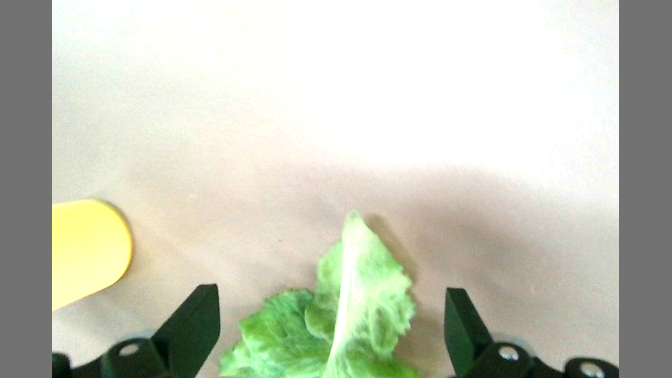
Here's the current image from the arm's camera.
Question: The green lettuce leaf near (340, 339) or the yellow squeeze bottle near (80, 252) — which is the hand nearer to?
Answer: The green lettuce leaf

